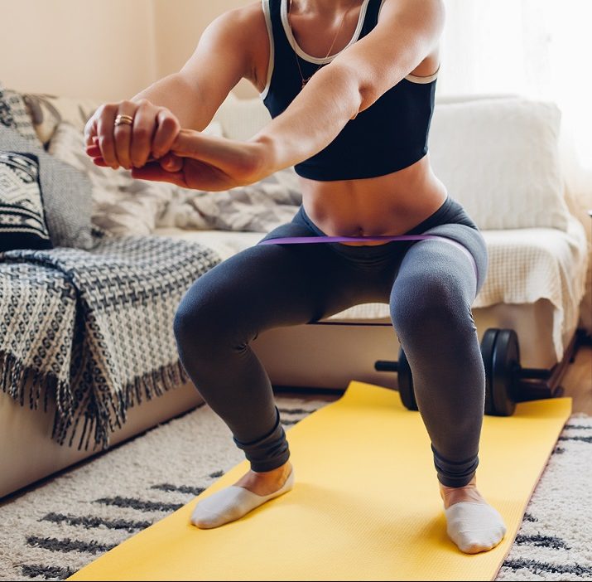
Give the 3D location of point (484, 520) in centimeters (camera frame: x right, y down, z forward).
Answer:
(31, 38, 130)

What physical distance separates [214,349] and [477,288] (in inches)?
19.1

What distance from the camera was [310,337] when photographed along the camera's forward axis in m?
2.40

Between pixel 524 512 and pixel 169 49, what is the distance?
2885 millimetres

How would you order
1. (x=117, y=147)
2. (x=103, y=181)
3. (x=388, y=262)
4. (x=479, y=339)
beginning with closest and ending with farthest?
(x=117, y=147) → (x=388, y=262) → (x=479, y=339) → (x=103, y=181)

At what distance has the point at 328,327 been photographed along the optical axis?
93.7 inches

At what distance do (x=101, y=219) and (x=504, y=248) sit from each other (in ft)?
4.07

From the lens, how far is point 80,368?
1.79 m

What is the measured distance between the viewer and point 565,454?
5.86 feet

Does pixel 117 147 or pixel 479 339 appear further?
pixel 479 339

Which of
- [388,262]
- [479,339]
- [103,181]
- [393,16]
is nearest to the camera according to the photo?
[393,16]

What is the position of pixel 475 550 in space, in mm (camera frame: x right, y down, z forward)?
(287, 414, 1246)

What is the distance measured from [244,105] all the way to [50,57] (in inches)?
30.3

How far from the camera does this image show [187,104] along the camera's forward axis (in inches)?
46.9

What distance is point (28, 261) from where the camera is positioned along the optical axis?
1.86 metres

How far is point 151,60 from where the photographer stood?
368cm

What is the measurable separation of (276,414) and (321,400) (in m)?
0.88

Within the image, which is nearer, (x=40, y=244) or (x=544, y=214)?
(x=40, y=244)

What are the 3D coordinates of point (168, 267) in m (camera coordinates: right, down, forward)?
(-0.34, -0.06, 2.11)

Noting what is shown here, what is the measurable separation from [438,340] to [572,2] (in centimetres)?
216

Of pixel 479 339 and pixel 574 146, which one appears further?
pixel 574 146

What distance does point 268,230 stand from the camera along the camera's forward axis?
256 centimetres

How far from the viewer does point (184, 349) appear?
4.58 ft
